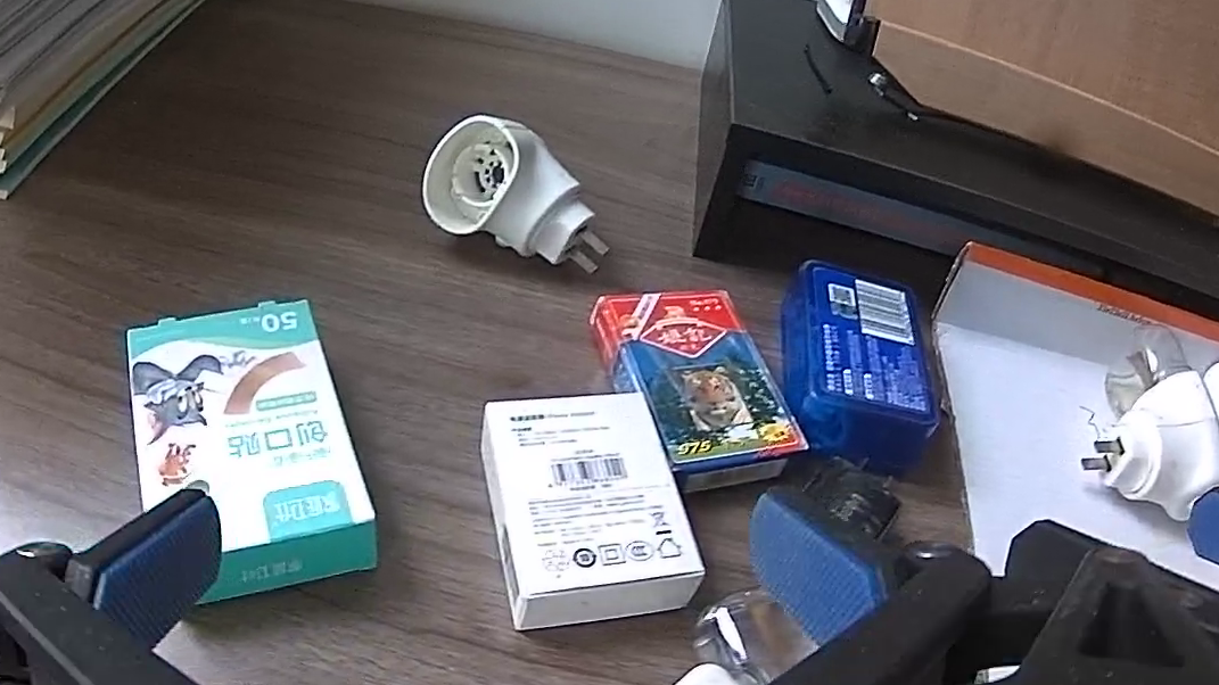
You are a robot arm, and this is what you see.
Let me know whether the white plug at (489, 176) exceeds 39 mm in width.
yes
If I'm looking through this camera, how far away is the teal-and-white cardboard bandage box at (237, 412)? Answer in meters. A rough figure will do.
0.27 m
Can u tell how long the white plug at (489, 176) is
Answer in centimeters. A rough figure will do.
7 cm
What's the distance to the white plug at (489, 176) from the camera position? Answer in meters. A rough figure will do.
0.36 m
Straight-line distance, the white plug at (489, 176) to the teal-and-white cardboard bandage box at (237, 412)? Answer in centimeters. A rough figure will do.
15 cm
